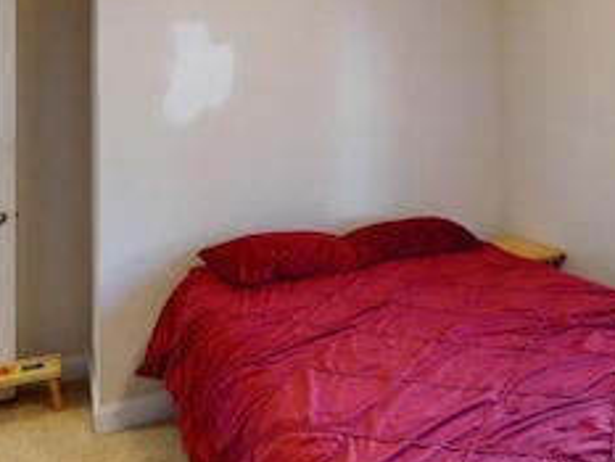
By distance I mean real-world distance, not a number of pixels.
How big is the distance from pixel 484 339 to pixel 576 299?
0.52m

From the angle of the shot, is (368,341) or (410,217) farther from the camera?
(410,217)

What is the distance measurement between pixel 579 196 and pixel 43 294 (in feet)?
9.04

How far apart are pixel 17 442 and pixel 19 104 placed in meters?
1.55

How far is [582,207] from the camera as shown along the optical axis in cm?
318

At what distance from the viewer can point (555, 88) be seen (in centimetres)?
328

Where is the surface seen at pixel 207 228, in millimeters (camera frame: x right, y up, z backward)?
(-427, 27, -3234)

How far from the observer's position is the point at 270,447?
1.60m

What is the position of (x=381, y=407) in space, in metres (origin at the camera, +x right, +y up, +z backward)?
(0.20, -0.43, -1.65)

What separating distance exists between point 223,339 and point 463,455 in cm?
110

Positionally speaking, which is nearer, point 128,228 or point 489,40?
point 128,228

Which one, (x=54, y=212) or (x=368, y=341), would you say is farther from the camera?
(x=54, y=212)

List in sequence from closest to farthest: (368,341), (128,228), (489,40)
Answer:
1. (368,341)
2. (128,228)
3. (489,40)

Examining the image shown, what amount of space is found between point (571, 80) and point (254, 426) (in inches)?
95.2

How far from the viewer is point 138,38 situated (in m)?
3.00

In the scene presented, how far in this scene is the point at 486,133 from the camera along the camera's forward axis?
12.3ft

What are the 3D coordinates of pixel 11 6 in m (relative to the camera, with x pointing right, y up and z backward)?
(-1.32, 1.06, -3.30)

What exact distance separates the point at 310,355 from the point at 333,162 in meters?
1.57

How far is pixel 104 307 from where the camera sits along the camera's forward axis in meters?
3.13

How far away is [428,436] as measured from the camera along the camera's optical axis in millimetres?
1482

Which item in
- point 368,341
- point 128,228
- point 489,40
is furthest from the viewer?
point 489,40

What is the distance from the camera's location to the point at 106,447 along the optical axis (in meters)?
2.99

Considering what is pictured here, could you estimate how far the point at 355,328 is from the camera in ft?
7.39
